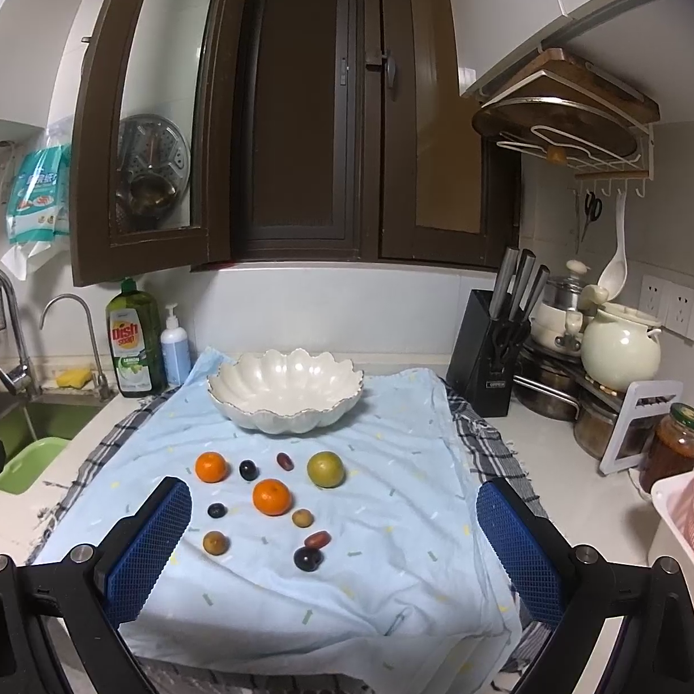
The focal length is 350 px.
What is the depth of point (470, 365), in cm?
63.9
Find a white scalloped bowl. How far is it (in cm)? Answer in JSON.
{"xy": [273, 392], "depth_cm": 70.1}
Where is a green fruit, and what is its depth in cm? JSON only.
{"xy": [324, 469], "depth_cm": 44.0}
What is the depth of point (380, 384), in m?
0.743
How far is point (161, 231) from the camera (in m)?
0.546
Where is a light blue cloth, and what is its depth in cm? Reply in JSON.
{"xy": [409, 609], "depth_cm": 26.5}
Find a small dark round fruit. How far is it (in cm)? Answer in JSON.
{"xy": [308, 558], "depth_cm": 32.5}
